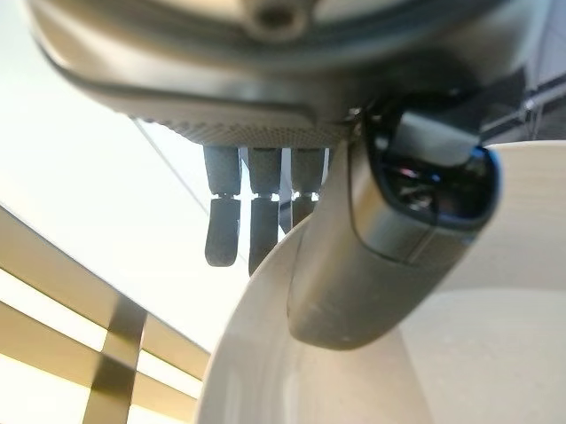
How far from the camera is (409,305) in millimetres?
61

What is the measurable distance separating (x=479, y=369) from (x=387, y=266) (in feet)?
0.266

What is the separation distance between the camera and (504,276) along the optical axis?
10.6 cm

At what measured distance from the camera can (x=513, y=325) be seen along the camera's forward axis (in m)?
0.098

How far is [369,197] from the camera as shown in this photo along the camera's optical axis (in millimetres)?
47

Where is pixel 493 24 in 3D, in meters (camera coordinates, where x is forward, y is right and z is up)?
(0.041, 0.033, 0.029)

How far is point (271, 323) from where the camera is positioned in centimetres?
9.7

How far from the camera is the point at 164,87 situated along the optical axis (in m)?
0.053

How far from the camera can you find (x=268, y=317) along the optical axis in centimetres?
9.7

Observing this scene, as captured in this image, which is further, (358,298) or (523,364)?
(523,364)

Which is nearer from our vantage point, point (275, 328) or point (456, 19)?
point (456, 19)

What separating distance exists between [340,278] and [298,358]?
6.0 centimetres

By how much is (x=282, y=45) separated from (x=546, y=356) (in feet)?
0.428

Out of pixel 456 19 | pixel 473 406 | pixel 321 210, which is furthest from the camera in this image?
pixel 473 406

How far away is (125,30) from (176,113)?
0.016 meters

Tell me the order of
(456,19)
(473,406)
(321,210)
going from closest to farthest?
(456,19) < (321,210) < (473,406)

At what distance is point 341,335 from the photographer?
0.073m

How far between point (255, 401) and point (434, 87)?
0.103 meters

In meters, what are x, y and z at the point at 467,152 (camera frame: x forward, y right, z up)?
(0.049, 0.034, 0.011)

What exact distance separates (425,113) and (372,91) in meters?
0.010

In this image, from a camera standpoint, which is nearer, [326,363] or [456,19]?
[456,19]

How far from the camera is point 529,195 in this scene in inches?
4.02

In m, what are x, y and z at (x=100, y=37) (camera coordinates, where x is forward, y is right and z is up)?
(0.048, -0.030, 0.029)
